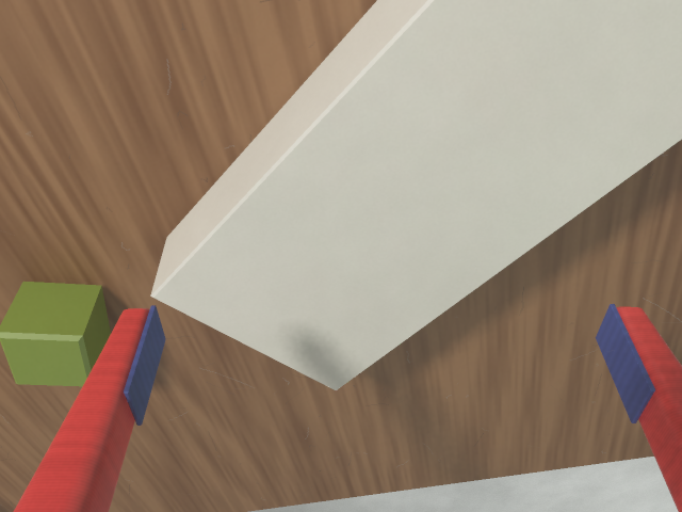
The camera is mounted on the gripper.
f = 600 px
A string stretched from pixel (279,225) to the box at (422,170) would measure 4.4 cm.
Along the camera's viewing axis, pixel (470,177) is 16.6 cm out.
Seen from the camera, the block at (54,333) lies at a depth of 20.6 cm.
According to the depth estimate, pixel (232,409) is 28.3 cm from the camera.
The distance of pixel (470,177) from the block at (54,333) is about 14.9 cm.
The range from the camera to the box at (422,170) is 16.3 cm.
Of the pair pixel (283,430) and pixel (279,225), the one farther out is pixel (283,430).
